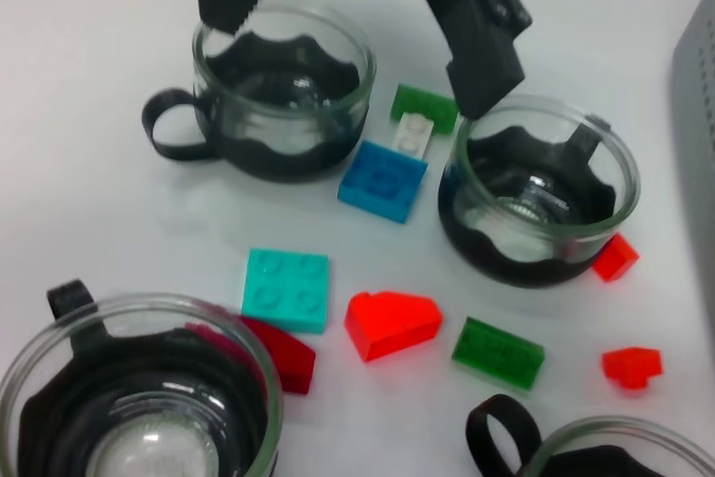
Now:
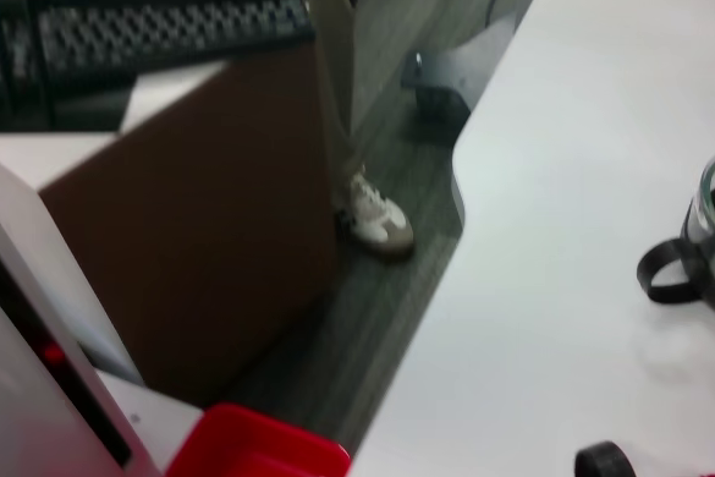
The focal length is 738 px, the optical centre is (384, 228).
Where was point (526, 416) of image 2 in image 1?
[22, 281]
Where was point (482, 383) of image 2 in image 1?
out of view
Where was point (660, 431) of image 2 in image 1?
[165, 277]
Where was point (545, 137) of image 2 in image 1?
[84, 13]
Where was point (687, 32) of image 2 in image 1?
out of view
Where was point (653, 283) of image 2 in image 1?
[178, 146]
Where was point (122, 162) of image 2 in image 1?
out of view
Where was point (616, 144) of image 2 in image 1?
[159, 21]
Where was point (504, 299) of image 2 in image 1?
[14, 171]
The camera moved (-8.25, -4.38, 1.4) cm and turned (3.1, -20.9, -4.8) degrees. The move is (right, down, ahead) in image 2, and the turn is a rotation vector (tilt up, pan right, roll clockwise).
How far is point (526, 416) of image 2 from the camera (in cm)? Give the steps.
In image 1: (22, 281)
Lens distortion: small
Corrected for the turn = (22, 281) rotated by (-3.1, 20.9, 4.8) degrees = (311, 297)
Disparity in x = 311 − 526 = -215 px
Pixels from centre = 311 − 384 = -73 px
Depth = (focal length × move right − pixels from centre × move ahead) / disparity = (738 × (-8.25) − (-73) × 1.4) / (-215) = (-6088.5 − (-102.2)) / (-215) = -5986.3 / (-215) = 27.8 cm
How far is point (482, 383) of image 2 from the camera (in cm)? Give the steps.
In image 1: out of view, so can't triangulate
Depth ≈ 29.6 cm
